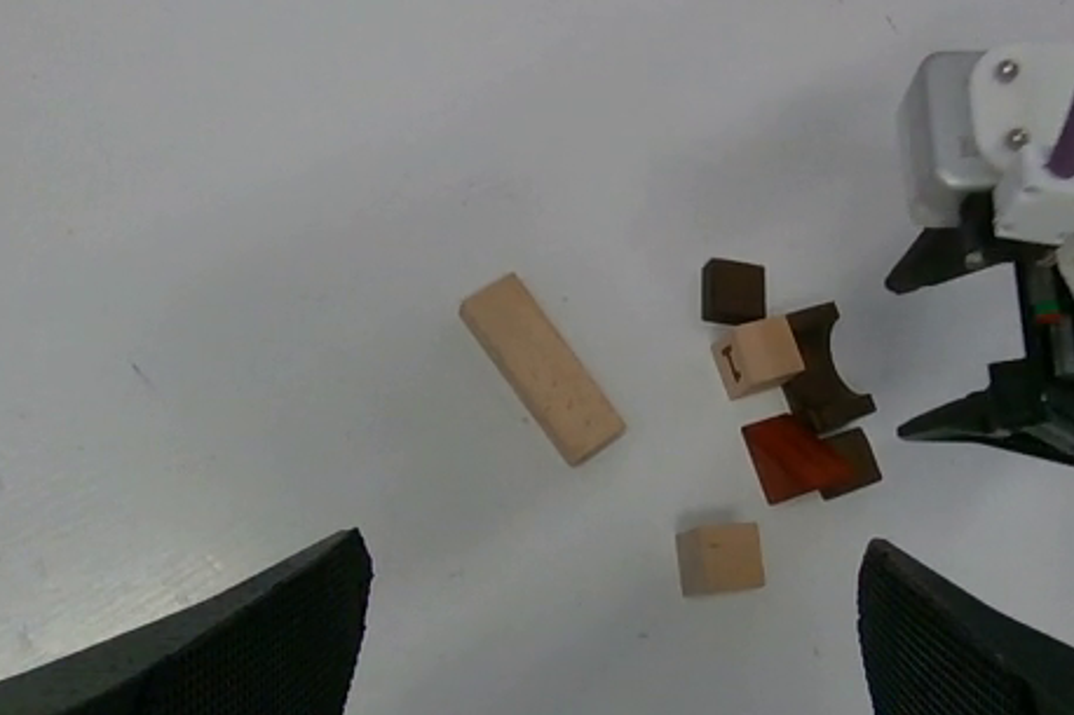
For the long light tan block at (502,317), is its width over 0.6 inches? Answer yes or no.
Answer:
yes
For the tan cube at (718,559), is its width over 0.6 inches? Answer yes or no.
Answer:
yes
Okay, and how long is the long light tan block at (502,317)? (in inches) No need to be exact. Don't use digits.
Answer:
four inches
